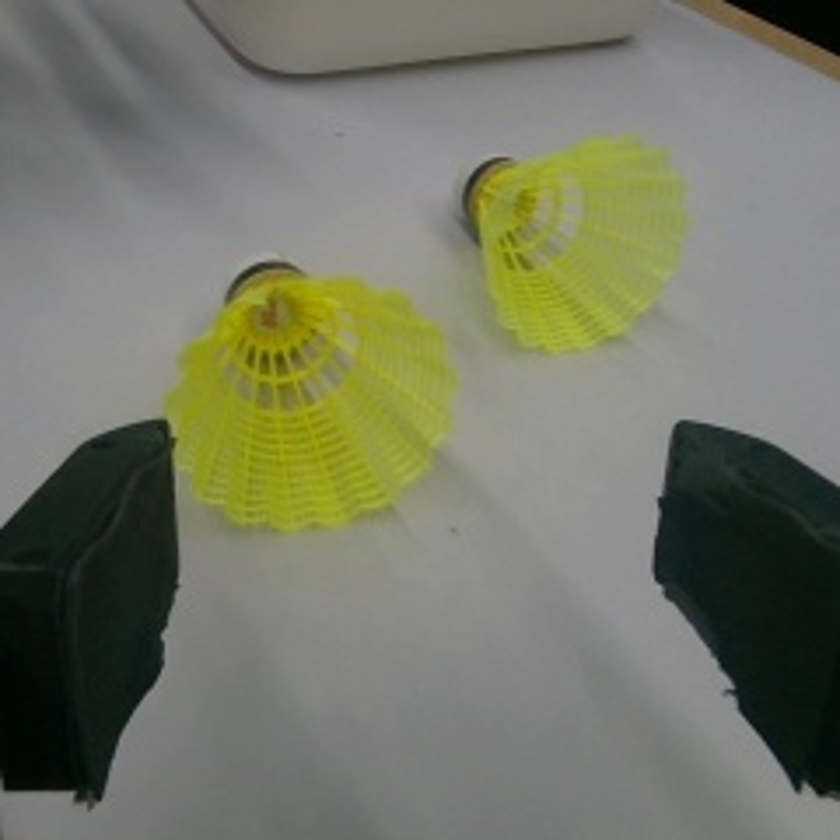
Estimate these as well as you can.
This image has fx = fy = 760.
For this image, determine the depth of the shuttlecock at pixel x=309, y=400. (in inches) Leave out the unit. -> 7.9
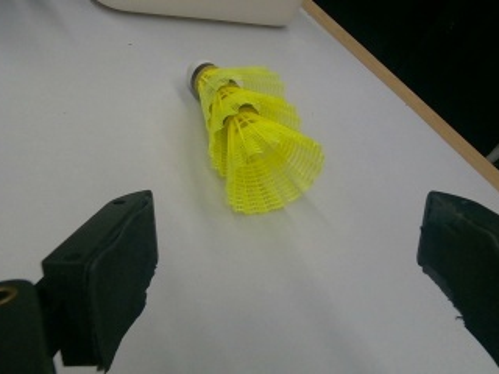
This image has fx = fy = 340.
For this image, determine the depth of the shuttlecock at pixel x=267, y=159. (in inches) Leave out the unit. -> 8.9
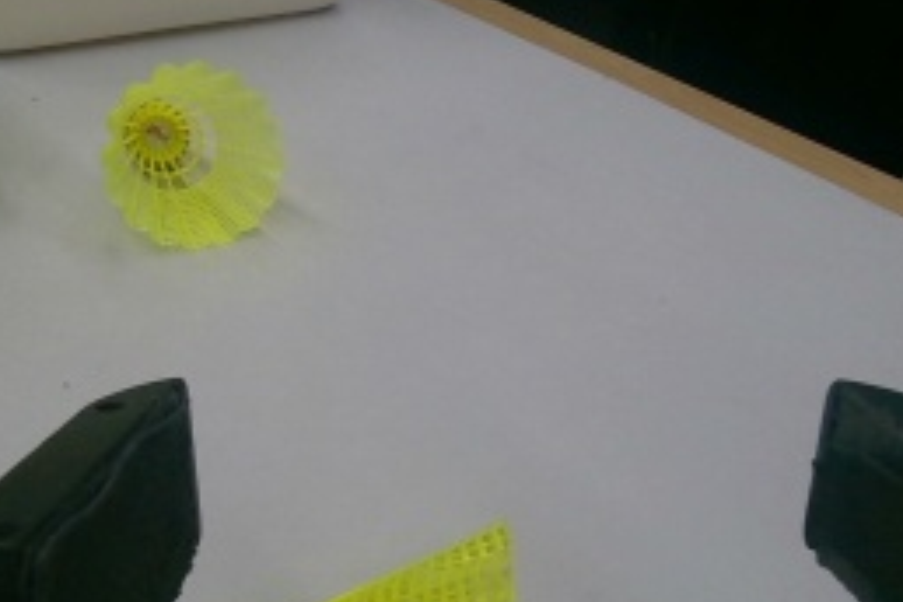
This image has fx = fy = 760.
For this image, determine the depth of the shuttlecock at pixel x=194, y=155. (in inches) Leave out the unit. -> 11.0
